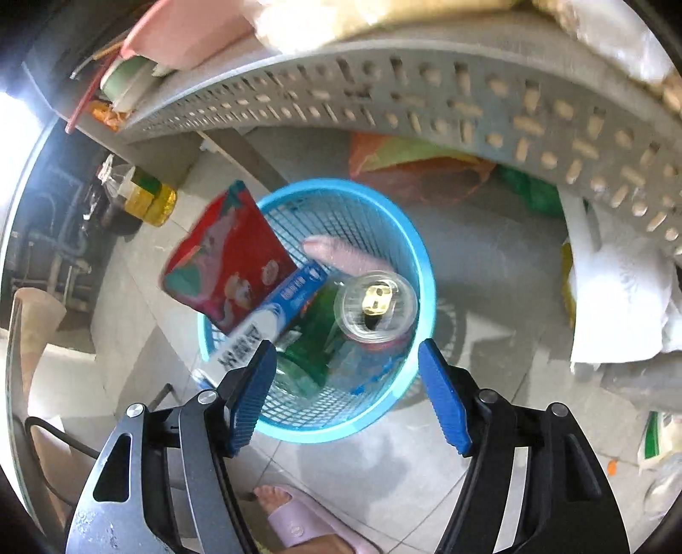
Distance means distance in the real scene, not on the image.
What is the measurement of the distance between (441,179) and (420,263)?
0.273 metres

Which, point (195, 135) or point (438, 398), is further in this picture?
point (195, 135)

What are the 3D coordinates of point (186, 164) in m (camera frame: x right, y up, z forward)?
(-0.622, 0.461, 0.806)

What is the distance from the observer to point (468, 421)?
0.067 m

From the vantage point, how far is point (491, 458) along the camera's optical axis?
0.165 ft

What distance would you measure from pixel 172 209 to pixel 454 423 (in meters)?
1.079

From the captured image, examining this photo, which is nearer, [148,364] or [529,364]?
[529,364]

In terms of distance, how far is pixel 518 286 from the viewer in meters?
0.389

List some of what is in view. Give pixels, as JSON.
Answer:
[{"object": "red snack bag", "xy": [226, 264]}, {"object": "blue mesh basket", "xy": [426, 273]}, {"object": "red milk can", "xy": [375, 307]}, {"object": "blue-and-white toothpaste box", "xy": [273, 315]}, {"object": "lilac slipper", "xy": [299, 520]}, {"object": "green bottle", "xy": [307, 341]}]

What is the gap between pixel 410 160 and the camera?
36.4 centimetres

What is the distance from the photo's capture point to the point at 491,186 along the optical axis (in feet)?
1.418

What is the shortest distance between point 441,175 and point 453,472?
52.5 centimetres

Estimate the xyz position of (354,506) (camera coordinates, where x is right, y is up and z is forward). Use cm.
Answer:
(1.6, -43.3, 37.3)

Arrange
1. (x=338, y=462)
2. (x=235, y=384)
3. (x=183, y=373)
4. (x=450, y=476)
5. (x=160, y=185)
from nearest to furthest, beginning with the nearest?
(x=235, y=384) < (x=450, y=476) < (x=338, y=462) < (x=183, y=373) < (x=160, y=185)

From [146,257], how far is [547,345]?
1263mm

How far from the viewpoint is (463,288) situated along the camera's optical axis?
16.63 inches

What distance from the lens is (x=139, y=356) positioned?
2.267 ft

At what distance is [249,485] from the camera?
0.443 metres
